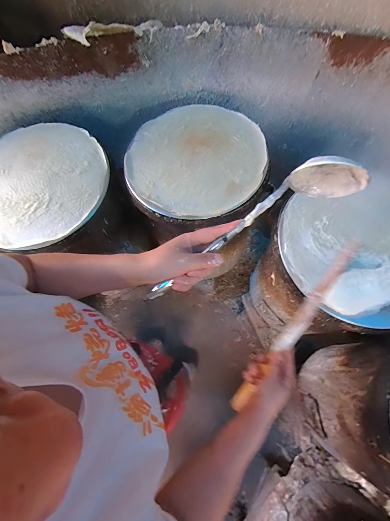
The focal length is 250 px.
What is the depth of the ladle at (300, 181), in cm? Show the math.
Edges: (147, 297), (368, 180)
Actual size ≈ 35.4 cm
Size in the image = √((368 − 147)² + (297 − 180)²) = 250 px
Depth = focal length × actual size ÷ size in the image = 250 × 35.4 ÷ 250 = 35.4 cm
